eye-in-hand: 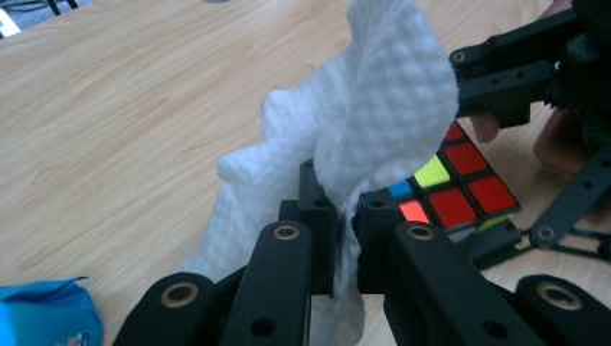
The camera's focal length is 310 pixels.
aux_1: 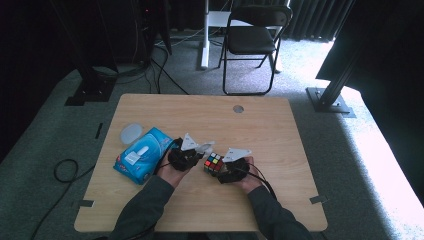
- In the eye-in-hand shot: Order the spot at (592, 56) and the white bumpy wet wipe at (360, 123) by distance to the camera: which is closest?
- The white bumpy wet wipe at (360, 123) sits closer.
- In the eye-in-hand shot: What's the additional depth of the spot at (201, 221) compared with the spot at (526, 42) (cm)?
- About 6.0 cm.
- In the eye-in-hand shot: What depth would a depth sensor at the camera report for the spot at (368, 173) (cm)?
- Approximately 8.2 cm.
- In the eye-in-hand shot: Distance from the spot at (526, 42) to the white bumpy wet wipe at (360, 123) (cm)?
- The distance is about 11.9 cm.
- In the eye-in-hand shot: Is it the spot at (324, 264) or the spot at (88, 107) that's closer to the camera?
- The spot at (324, 264) is in front.
